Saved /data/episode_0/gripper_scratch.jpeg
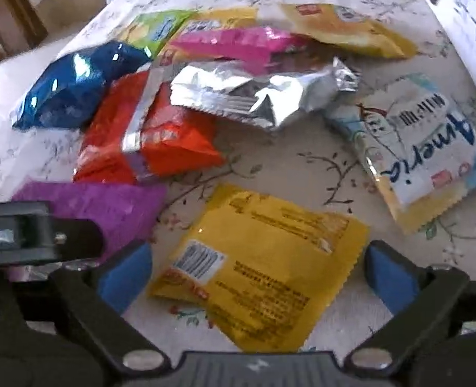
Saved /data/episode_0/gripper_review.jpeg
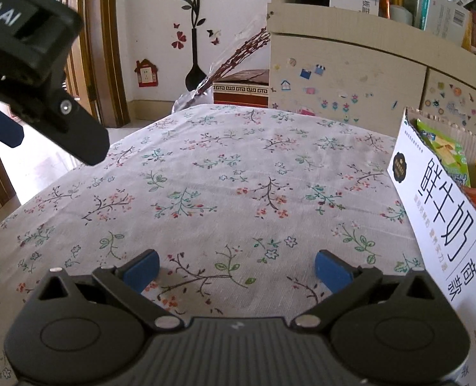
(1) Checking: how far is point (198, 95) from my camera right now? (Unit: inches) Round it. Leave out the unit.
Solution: 31
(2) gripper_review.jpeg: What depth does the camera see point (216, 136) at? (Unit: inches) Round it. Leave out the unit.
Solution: 12
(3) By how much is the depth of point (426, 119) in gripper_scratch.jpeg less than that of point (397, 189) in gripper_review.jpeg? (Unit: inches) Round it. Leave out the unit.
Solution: 2
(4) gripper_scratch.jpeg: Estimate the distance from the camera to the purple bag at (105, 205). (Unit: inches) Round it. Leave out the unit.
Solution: 7
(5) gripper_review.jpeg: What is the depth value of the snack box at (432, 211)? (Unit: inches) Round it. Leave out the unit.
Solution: 5
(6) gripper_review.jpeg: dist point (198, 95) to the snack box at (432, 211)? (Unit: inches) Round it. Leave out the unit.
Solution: 31
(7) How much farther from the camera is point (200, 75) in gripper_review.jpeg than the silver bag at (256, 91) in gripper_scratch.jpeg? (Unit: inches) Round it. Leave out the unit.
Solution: 29
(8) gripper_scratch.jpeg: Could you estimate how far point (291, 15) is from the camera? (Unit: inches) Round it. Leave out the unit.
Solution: 8
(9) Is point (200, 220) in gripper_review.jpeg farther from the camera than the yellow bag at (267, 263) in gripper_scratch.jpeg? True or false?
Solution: true
